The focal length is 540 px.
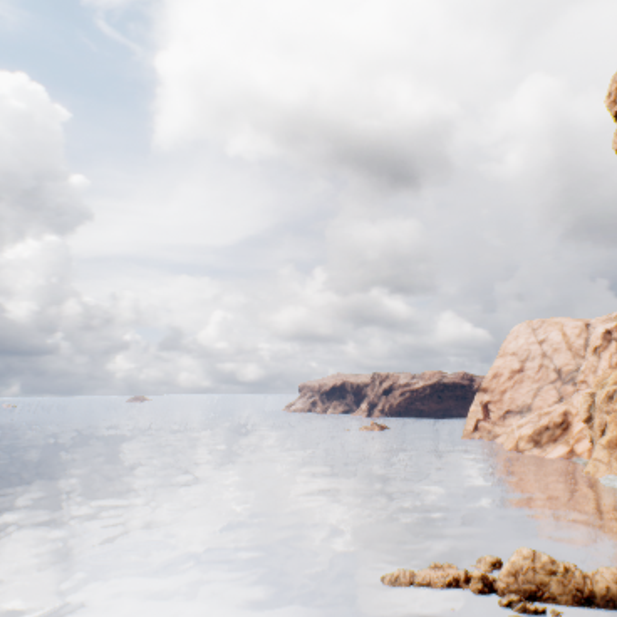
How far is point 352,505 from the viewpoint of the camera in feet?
201

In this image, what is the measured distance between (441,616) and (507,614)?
12.8 feet

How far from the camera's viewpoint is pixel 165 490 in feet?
236

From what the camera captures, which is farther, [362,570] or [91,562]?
[91,562]

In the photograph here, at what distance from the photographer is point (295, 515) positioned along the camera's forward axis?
189 feet

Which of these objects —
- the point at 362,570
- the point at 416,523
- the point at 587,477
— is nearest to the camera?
the point at 362,570

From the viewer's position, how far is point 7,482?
80.7 meters

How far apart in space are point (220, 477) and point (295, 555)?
37.9 metres

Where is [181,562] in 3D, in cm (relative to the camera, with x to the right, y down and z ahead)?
(-945, 1916, 4409)

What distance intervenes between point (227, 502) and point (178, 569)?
22057 millimetres

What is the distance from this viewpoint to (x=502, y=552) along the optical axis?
144ft

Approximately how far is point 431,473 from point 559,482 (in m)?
17.2

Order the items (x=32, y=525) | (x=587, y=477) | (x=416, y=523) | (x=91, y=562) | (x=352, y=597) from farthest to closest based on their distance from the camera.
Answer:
(x=587, y=477), (x=32, y=525), (x=416, y=523), (x=91, y=562), (x=352, y=597)

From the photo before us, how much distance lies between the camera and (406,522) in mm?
53654

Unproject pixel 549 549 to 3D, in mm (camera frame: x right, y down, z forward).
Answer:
(19751, 19267, 44411)

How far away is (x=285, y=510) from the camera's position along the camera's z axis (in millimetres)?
59621

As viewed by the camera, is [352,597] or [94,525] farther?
[94,525]

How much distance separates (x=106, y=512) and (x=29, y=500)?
43.5 ft

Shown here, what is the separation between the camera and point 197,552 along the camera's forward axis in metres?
46.4

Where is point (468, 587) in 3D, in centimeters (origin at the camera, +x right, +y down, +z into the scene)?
(1079, 1822, 3681)

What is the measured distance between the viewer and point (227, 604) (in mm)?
35926

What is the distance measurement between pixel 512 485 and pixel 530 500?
27.7 ft
